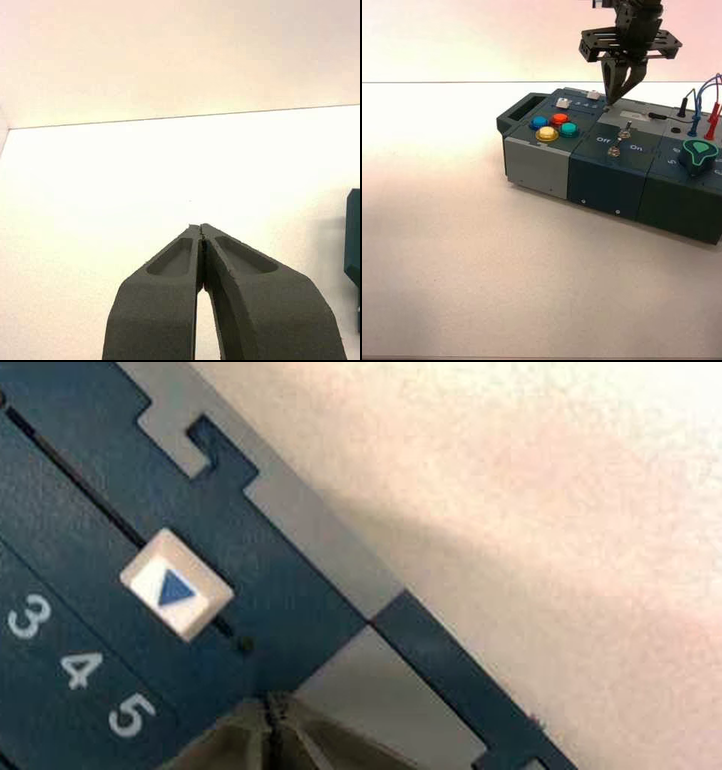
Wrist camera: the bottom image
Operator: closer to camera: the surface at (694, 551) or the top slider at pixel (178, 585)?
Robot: the top slider at pixel (178, 585)
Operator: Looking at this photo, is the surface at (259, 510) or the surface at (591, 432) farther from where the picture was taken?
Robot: the surface at (591, 432)
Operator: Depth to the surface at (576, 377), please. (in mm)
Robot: 238mm
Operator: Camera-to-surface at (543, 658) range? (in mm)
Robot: 247mm
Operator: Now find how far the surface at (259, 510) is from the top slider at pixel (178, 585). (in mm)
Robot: 24mm
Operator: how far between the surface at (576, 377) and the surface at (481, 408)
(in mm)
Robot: 30mm
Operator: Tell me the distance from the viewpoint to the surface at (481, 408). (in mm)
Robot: 235mm
